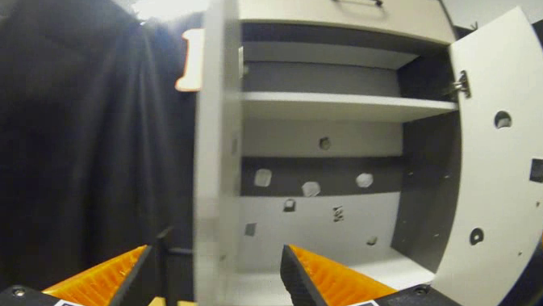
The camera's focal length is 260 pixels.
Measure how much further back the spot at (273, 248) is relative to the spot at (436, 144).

Looks like 132 mm.

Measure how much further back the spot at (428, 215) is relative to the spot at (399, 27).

Looks like 122 mm.

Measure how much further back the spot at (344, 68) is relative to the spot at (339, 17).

Looks like 253 mm.

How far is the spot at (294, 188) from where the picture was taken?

I'd say 658 mm.

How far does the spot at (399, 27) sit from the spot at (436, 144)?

304 mm or so.

